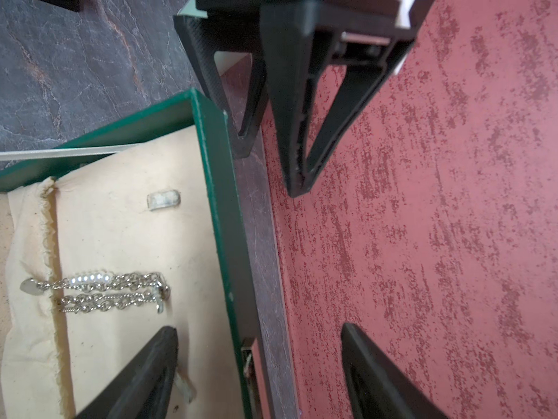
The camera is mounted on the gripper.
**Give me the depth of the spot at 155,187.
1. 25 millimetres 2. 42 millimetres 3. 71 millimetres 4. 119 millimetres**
4. 119 millimetres

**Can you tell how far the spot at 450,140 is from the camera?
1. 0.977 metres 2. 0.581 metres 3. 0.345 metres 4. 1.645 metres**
3. 0.345 metres

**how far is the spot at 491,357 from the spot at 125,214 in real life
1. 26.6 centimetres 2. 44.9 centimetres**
2. 44.9 centimetres

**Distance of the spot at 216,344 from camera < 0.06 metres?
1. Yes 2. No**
2. No

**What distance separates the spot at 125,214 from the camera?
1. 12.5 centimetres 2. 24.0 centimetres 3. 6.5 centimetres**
1. 12.5 centimetres

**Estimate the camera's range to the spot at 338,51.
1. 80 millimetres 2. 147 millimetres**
1. 80 millimetres

